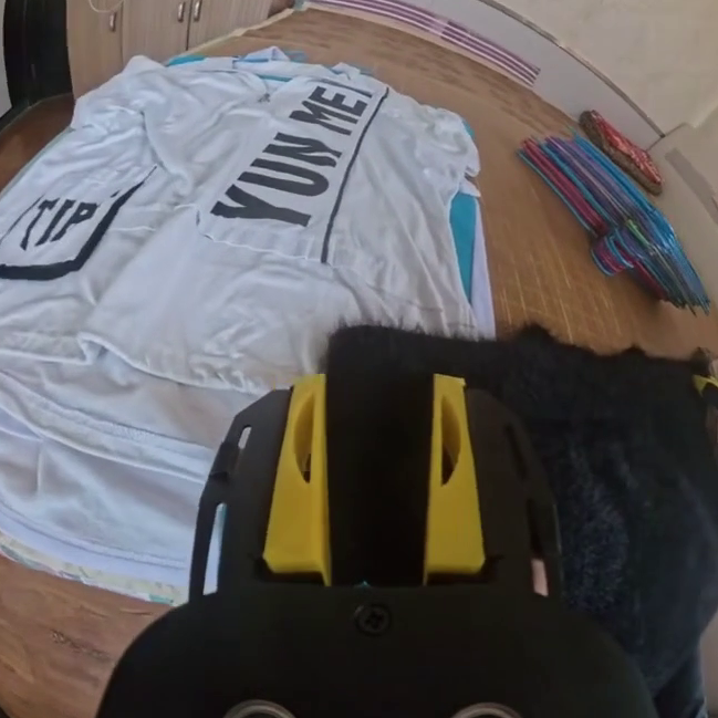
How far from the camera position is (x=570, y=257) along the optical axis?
0.390 m

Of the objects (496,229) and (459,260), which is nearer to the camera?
(459,260)

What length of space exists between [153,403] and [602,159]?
2.544 feet

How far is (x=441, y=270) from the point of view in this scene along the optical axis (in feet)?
0.903

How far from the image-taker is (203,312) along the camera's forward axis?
0.193m

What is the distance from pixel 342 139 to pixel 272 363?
311 millimetres

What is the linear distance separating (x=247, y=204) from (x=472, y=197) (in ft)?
0.889

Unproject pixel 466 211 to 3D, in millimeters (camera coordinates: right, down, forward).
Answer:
(123, -174, 332)

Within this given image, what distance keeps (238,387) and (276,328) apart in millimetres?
48

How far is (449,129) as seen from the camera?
395mm

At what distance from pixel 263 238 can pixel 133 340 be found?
13.0cm

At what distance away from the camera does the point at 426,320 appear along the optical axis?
244mm

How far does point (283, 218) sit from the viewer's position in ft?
0.825

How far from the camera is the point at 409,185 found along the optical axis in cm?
32.4

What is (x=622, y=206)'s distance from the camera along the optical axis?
1.284 feet

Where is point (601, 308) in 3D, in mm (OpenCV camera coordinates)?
(344, -77, 361)

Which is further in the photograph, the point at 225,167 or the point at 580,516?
the point at 225,167

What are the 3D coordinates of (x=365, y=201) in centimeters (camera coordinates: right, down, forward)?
(0.5, -15.5, 29.0)

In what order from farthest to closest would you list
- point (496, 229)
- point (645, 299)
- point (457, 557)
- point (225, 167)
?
point (645, 299)
point (496, 229)
point (225, 167)
point (457, 557)

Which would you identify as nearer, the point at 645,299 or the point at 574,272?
the point at 574,272

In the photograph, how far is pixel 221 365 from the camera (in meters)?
0.182

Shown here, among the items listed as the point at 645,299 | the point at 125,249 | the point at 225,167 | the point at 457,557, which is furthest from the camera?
the point at 645,299

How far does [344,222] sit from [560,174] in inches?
20.25
